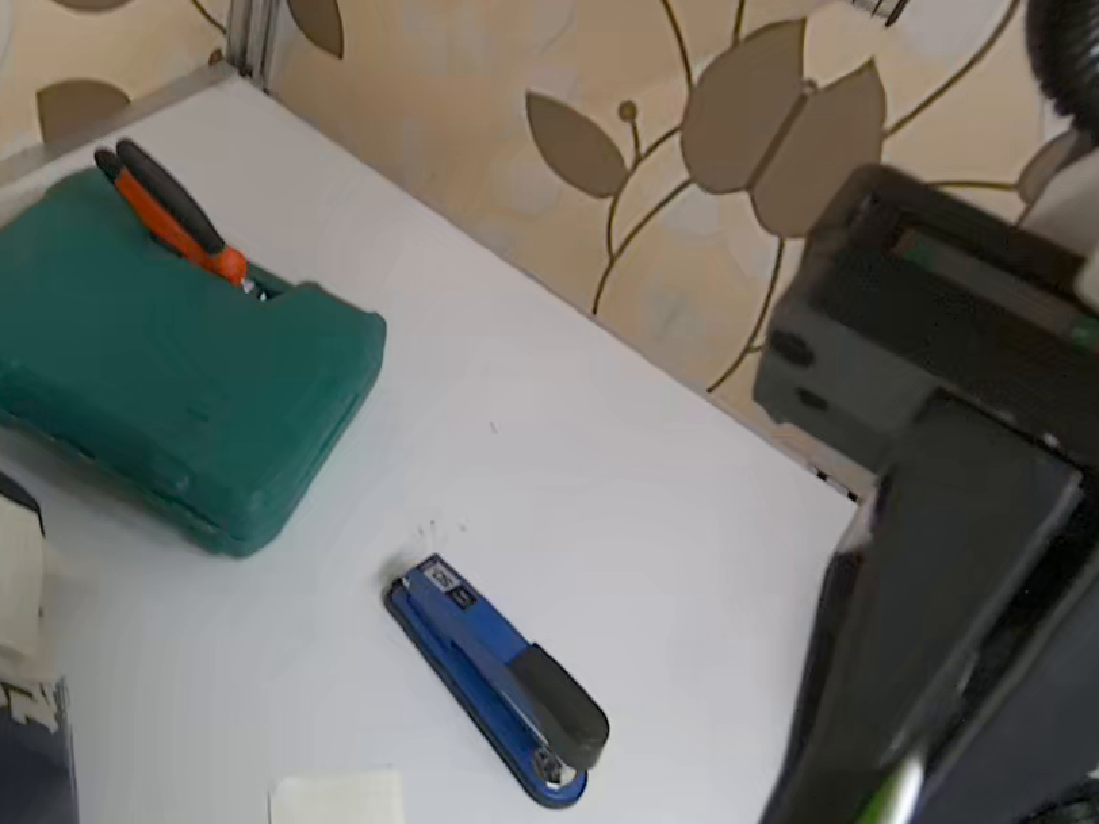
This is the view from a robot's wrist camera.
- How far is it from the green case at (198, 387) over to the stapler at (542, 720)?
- 26.7 cm
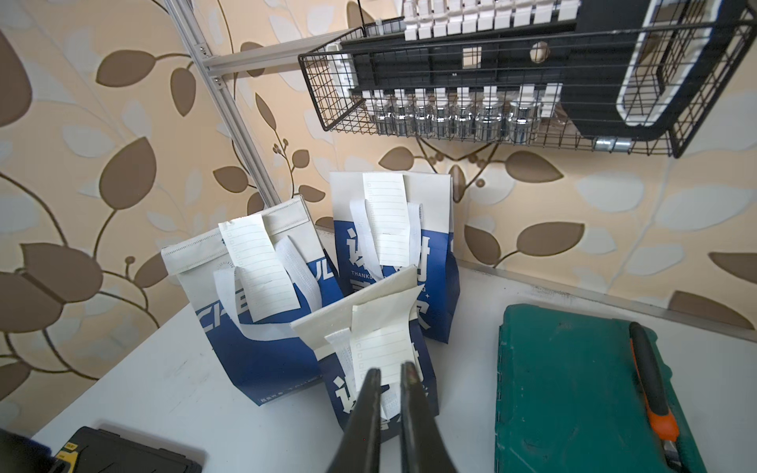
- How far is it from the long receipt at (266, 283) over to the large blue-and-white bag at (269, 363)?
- 11.9 cm
